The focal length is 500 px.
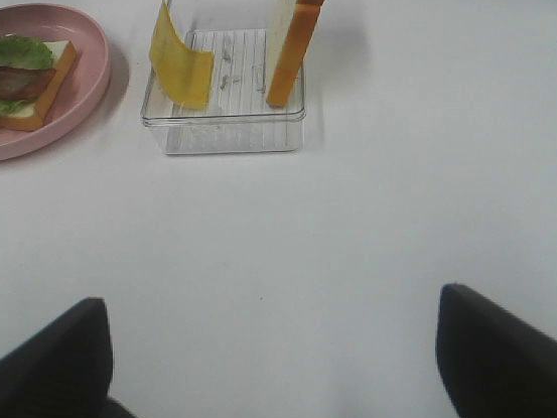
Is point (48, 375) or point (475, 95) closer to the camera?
point (48, 375)

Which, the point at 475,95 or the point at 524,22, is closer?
the point at 475,95

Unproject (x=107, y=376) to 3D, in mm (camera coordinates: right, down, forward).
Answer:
(-39, 38, 117)

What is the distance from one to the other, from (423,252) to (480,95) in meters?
0.177

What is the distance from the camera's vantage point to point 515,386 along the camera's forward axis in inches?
3.56

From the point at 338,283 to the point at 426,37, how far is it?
28.9cm

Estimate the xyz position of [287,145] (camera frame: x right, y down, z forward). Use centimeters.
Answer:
(0.8, -5.5, 43.5)

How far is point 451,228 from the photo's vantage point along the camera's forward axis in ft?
1.265

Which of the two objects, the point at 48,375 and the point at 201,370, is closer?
the point at 48,375

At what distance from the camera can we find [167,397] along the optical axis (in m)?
0.330

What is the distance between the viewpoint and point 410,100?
46.4 cm

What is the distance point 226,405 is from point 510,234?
0.777 ft

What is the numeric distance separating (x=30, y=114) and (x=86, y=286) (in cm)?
17.6

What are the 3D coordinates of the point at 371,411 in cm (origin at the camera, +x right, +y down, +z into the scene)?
(5.7, 12.5, 31.8)

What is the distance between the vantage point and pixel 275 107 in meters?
0.463

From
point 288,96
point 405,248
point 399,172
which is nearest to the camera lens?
point 405,248

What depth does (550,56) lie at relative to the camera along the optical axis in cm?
48.4

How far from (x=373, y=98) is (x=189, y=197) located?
19.4 cm

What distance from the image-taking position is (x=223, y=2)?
0.514 metres

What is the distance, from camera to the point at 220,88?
1.596 ft

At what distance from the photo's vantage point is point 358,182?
41.5cm

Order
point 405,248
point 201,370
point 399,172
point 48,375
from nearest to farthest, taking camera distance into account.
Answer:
point 48,375
point 201,370
point 405,248
point 399,172

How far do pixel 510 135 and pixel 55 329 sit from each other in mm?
420
